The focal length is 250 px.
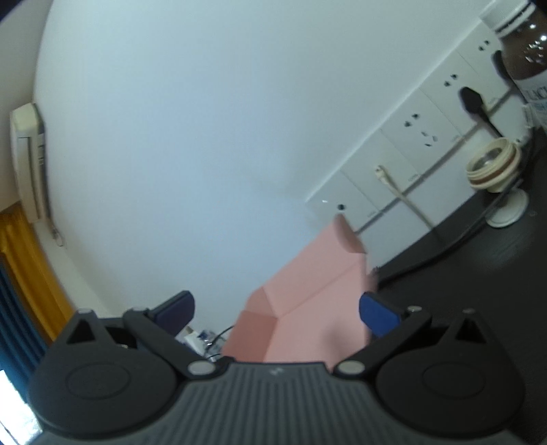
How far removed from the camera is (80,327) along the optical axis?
65 millimetres

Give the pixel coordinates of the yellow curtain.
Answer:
(30, 274)

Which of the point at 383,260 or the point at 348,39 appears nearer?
the point at 348,39

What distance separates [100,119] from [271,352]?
0.75 meters

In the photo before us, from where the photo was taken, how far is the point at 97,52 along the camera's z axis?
0.44m

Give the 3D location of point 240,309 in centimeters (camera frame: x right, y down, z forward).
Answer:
(-9.0, 19.9, 63.3)

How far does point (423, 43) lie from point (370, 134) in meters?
0.16

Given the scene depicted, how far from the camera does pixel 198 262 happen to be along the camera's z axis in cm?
61.9

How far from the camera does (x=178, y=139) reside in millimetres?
470

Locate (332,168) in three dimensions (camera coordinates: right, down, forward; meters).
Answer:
(0.087, -0.097, 0.368)

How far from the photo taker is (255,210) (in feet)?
1.54

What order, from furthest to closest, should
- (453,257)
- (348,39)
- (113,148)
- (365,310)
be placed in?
(113,148) > (348,39) > (453,257) > (365,310)

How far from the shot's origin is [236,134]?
1.350 feet

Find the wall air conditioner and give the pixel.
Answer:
[29, 160]

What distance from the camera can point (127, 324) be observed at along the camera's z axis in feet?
0.24

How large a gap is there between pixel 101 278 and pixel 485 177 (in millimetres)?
1484

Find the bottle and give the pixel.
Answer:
(528, 45)

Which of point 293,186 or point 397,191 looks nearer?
point 397,191

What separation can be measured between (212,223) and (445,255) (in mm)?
442

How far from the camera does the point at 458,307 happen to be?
179mm
